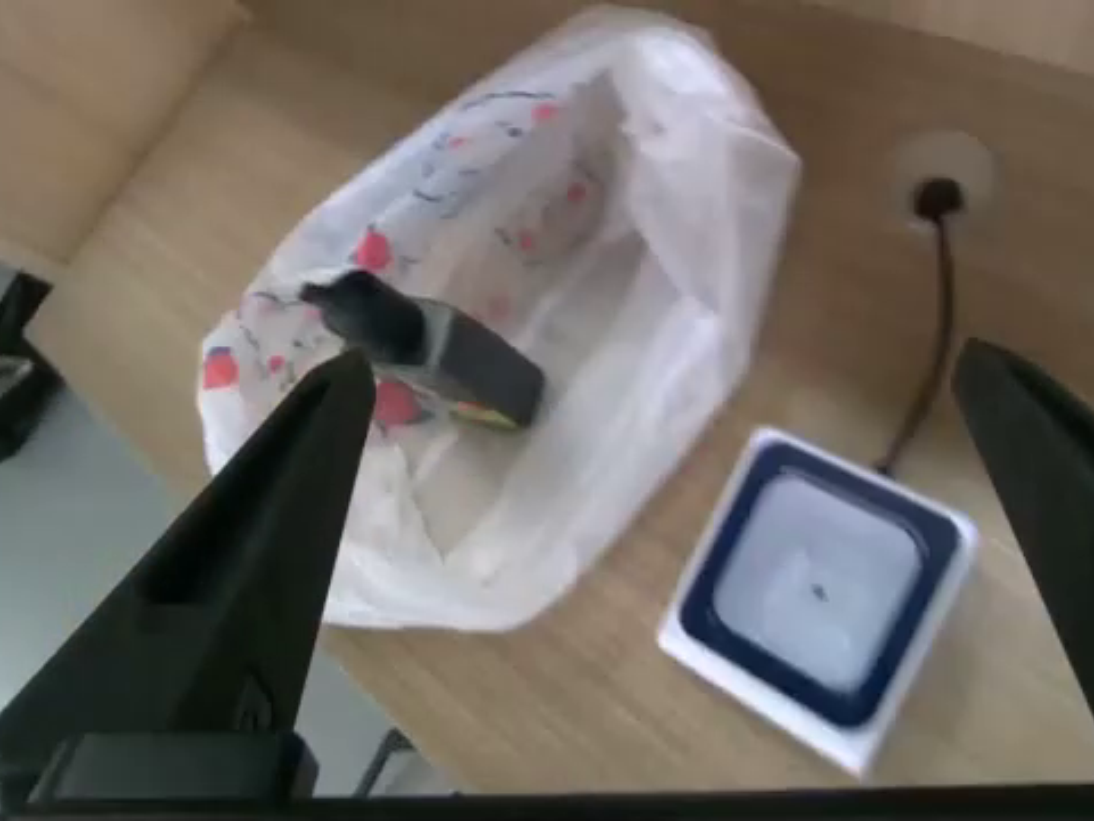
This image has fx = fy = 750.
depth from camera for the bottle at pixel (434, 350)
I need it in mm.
341 mm.
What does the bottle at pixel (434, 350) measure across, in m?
0.040 m.
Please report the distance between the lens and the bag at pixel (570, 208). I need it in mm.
435 mm.
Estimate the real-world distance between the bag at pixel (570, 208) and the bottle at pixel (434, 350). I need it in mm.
142 mm.
